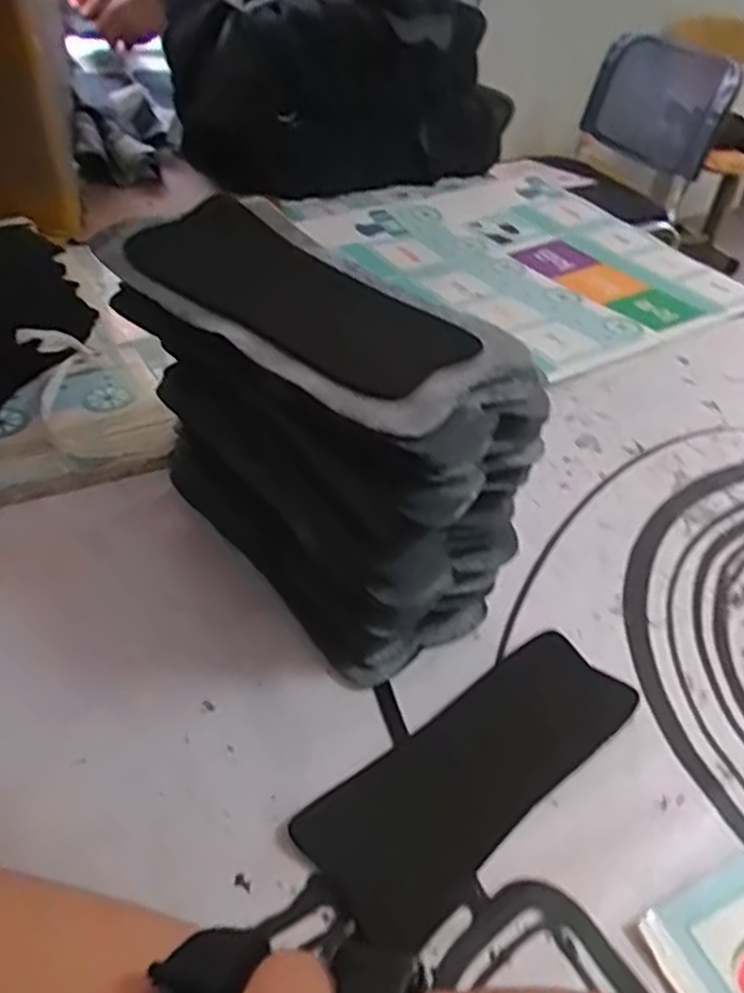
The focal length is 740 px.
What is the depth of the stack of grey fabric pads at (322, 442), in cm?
41.0
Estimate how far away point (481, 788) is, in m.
0.369
